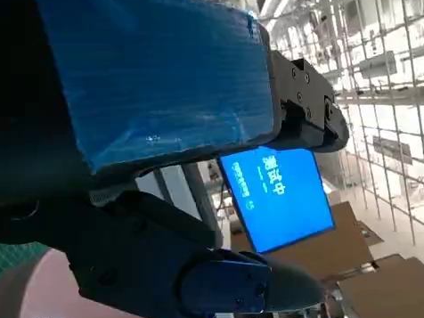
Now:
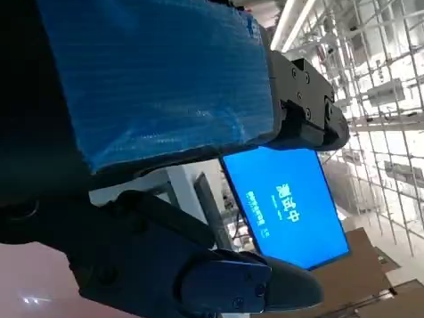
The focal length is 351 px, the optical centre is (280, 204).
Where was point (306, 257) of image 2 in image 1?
[292, 231]
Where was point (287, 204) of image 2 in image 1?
[273, 176]
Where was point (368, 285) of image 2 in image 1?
[351, 258]
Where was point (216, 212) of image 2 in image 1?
[201, 182]
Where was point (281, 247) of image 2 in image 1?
[265, 219]
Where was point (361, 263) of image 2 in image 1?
[345, 236]
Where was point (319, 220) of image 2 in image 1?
[305, 193]
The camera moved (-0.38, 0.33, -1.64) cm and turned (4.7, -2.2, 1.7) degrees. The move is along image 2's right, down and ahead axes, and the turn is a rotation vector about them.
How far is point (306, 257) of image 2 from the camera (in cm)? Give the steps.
In image 1: (292, 231)
Lens distortion: small
Corrected for the turn = (292, 231) rotated by (-4.7, 2.2, -1.7) degrees = (307, 260)
Shift in y = 260 − 257 = 3 px, too small to triangulate
Depth by eye ≈ 133.4 cm
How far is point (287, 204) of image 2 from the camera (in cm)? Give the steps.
In image 1: (273, 176)
Lens distortion: small
Corrected for the turn = (273, 176) rotated by (-4.7, 2.2, -1.7) degrees = (286, 205)
Shift in x = 286 − 287 = -1 px, too small to triangulate
Depth by eye ≈ 128.5 cm
